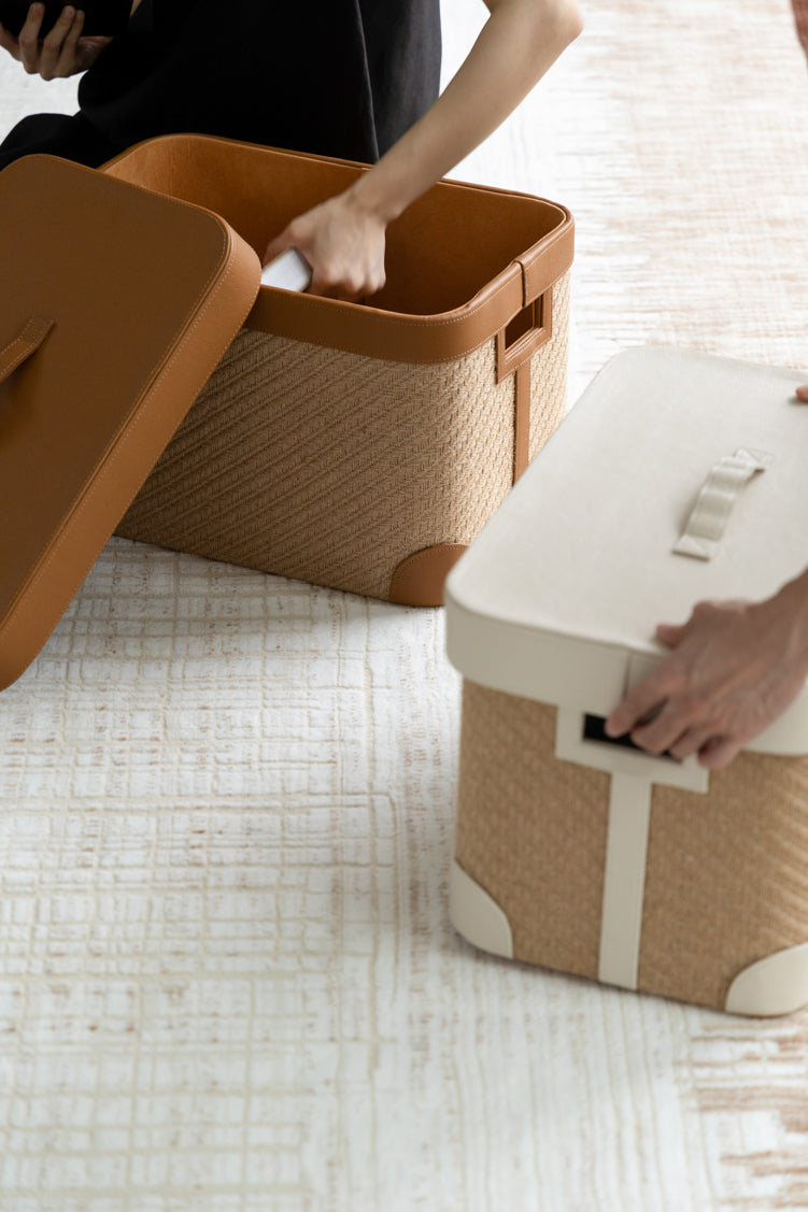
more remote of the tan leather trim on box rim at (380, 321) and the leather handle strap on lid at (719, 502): The tan leather trim on box rim.
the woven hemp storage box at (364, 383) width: 1.2 ft.
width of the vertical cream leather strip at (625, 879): 0.1 ft.
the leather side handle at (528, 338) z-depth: 6.0 ft.
